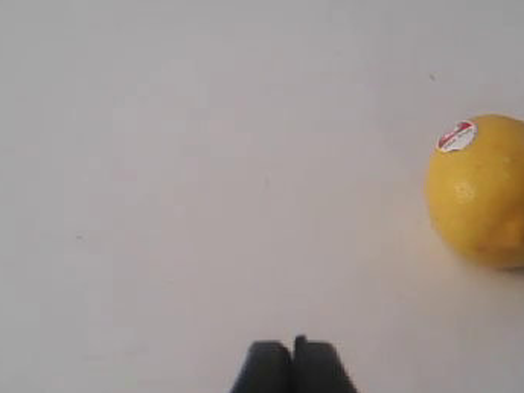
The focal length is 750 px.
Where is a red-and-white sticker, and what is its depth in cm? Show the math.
Location: (460, 137)
Edge pixels: (442, 151), (474, 125)
Span in the image = √((474 - 442)² + (151 - 125)²) = 41 px
Physical span ≈ 1.6 cm
Distance from the camera = focal length · physical span / span in the image = 750 · 1.6 / 41 = 29.3 cm
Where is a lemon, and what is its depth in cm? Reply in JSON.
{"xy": [498, 180], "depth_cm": 26.8}
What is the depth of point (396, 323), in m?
0.280
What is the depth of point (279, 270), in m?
0.300
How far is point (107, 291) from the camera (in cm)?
29.3
